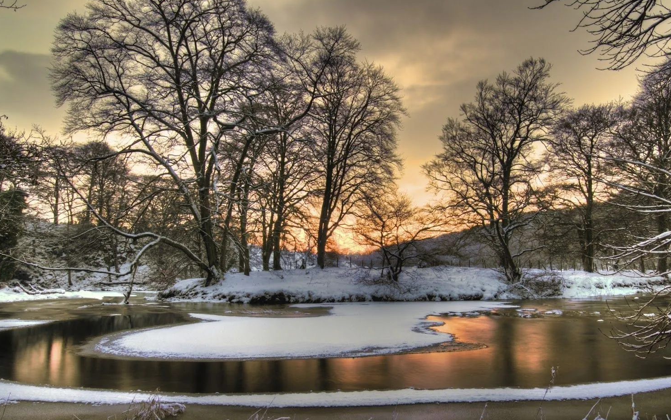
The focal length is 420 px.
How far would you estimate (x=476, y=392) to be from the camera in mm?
6037

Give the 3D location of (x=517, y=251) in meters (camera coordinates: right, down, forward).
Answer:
(11.74, 2.64, 26.66)

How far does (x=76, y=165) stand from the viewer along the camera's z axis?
58.2 ft

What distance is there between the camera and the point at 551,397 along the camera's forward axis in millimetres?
5857

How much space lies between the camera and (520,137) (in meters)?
24.5

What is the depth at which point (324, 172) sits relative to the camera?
82.6 feet

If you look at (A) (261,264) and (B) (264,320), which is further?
(A) (261,264)

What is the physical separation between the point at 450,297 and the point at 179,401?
17.8 metres

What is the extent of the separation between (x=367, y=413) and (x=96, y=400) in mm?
3744

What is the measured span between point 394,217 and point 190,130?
10886 millimetres

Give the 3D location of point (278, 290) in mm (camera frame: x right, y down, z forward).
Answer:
(-2782, 3899, 20459)

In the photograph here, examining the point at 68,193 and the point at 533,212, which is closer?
the point at 68,193

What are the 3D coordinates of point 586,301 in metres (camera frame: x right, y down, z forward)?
(12.54, 4.55, 20.60)

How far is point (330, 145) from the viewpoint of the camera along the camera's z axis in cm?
2503

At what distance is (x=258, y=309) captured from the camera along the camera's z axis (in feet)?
56.7

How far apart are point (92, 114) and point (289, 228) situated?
10.8 m

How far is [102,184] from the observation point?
19798 mm

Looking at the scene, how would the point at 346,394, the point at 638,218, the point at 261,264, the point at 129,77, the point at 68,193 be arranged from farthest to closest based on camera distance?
the point at 261,264 > the point at 129,77 > the point at 68,193 > the point at 638,218 > the point at 346,394

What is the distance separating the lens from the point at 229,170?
2290 centimetres

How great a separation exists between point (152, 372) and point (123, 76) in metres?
15.9

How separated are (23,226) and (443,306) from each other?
17.7 meters

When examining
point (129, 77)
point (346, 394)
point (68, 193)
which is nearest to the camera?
point (346, 394)

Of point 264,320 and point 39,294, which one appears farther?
point 39,294
